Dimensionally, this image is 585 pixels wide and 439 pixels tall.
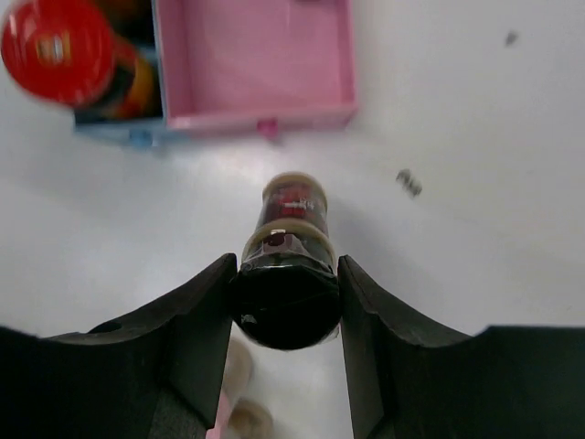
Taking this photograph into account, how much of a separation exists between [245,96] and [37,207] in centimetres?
23.3

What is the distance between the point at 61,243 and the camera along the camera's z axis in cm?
35.3

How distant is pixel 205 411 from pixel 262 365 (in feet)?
0.91

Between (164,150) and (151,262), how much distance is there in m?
0.11

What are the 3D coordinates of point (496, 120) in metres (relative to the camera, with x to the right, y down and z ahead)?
(0.190, -0.094, 0.345)

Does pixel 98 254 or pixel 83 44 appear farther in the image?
pixel 98 254

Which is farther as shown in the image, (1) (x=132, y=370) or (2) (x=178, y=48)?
(2) (x=178, y=48)

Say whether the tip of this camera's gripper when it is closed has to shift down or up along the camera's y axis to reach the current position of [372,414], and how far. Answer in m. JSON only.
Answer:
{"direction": "down", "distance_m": 0.024}

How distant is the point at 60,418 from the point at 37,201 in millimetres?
382

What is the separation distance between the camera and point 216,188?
13.75 inches

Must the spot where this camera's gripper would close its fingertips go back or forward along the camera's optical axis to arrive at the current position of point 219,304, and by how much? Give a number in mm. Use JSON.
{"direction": "back", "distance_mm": 33}

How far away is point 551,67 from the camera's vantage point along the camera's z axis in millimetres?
342

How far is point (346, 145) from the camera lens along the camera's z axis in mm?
347

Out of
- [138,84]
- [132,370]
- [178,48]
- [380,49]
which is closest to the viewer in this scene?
[132,370]

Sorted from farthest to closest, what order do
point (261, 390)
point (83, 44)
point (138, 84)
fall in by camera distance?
1. point (261, 390)
2. point (138, 84)
3. point (83, 44)

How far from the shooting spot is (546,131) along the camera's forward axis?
34.6 centimetres

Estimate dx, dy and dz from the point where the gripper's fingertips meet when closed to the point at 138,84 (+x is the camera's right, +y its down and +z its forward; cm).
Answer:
(-10.9, -11.3, 10.4)

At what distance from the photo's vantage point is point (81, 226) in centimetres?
35.2

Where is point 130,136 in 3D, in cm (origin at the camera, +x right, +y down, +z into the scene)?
(-14.6, -6.9, 30.6)

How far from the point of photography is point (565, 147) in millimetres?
347

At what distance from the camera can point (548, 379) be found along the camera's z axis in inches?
1.21

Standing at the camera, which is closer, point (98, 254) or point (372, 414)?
point (372, 414)

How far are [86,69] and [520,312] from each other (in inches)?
16.52

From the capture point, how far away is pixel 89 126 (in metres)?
0.27

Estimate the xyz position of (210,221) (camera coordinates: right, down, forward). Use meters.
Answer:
(-0.088, 0.005, 0.351)

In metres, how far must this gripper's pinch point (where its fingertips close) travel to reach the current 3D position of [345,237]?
0.21
